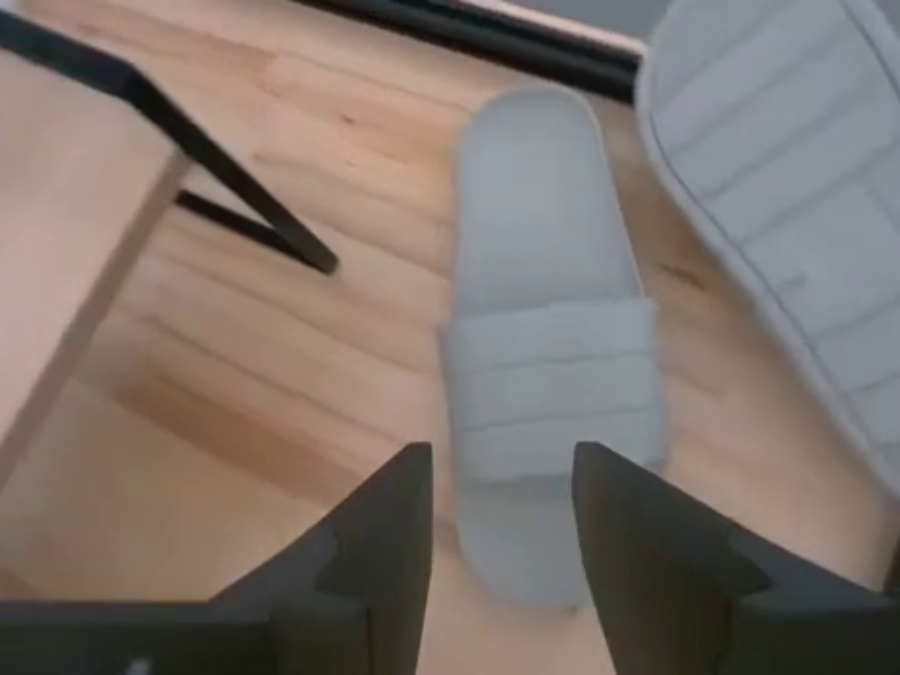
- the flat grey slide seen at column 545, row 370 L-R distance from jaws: 28 mm to the right.
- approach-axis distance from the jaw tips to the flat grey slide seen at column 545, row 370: 152 mm.
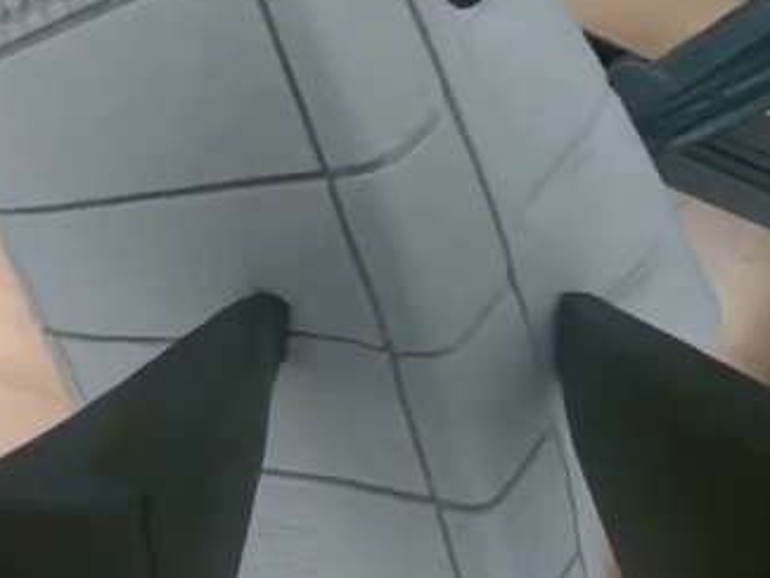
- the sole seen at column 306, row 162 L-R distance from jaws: 16 mm to the left.
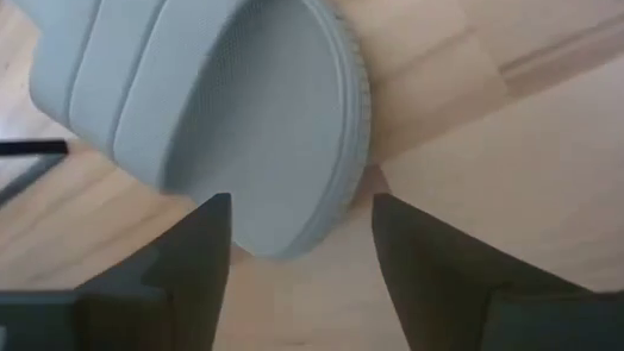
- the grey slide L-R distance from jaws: 36 mm to the left.
